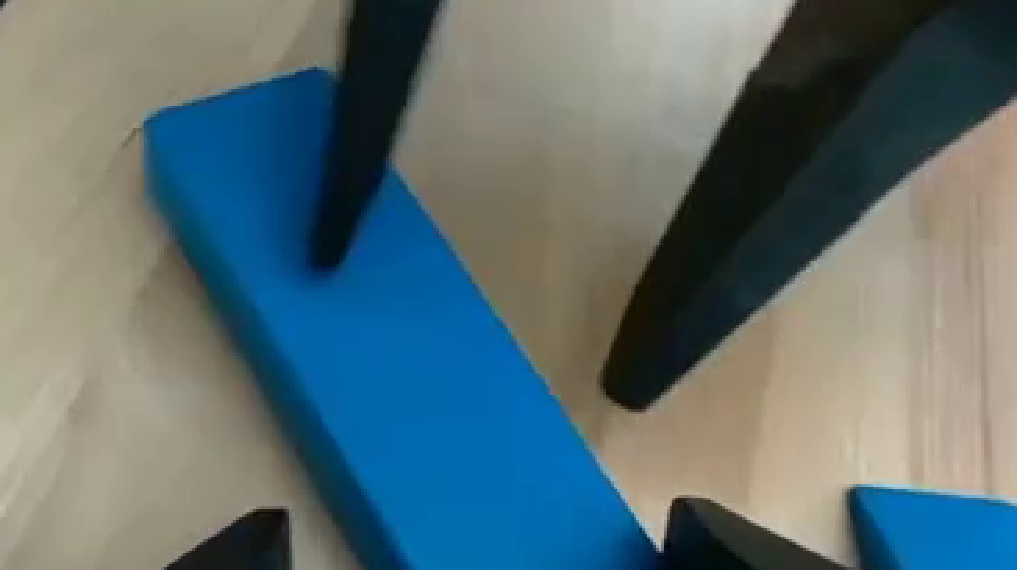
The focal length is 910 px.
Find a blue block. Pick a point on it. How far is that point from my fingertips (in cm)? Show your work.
Where the fingertips would meet: pixel (479, 542), depth ≈ 10.9 cm
Blue block: pixel (504, 549), depth ≈ 10.2 cm
Forward = object depth − fingertip depth = 10.2 − 10.9 = -0.7 cm
Right of the fingertips ≈ 0.2 cm
Down from the fingertips ≈ 0.0 cm
Distance = √(forward² + right² + down²) = √((-0.7)² + 0.2² + 0.0²) = 0.7 cm
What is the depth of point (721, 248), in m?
0.109
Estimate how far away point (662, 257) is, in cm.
11.7
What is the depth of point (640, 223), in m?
0.139
